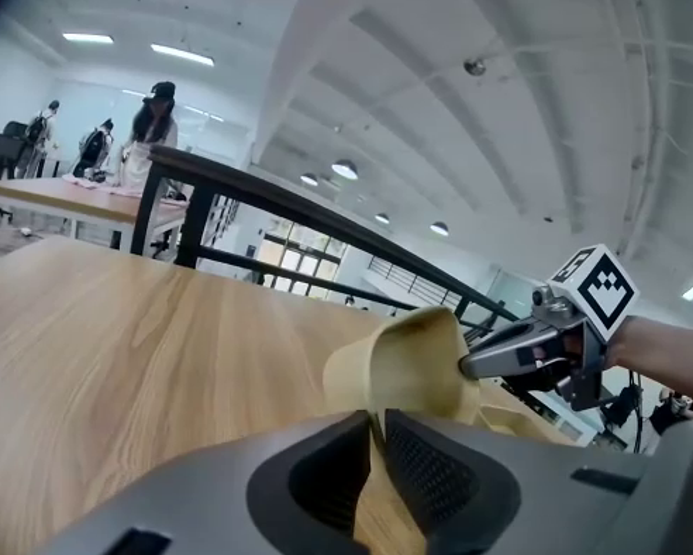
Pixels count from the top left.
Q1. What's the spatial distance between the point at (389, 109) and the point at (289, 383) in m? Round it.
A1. 4.9 metres

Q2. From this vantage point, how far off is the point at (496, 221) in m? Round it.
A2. 5.2 metres

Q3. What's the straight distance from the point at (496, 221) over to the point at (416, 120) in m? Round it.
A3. 3.6 metres

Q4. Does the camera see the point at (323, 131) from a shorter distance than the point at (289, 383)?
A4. no

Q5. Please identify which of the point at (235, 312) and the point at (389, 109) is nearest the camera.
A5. the point at (235, 312)

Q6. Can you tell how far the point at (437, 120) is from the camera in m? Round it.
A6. 3.3 metres

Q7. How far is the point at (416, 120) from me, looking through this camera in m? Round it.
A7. 3.6 metres

